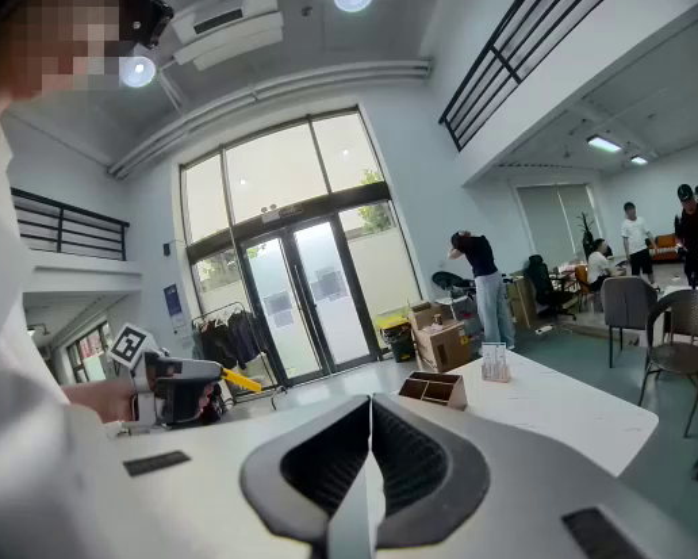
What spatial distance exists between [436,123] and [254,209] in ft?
11.43

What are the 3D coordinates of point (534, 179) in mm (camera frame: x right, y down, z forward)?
(3658, -2150, 2981)

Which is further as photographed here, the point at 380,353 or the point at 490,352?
the point at 380,353

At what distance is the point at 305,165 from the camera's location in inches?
131.33

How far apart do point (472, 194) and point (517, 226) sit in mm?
1047

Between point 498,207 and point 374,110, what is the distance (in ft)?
9.11

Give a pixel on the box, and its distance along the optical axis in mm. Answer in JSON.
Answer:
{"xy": [434, 390], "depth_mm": 566}

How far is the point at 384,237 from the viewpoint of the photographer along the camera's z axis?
325.9cm

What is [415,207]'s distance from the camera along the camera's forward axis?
295.3 centimetres

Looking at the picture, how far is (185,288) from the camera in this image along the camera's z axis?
297.5 centimetres

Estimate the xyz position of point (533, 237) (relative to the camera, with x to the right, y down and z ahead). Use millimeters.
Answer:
(3448, -884, 2971)

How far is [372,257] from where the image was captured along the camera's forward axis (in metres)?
3.24

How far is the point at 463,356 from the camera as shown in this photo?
205.4cm

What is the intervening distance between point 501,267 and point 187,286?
204.78 inches

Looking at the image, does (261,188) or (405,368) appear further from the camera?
(261,188)

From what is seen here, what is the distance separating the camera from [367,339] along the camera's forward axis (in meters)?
3.10

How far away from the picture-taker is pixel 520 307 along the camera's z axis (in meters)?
2.52
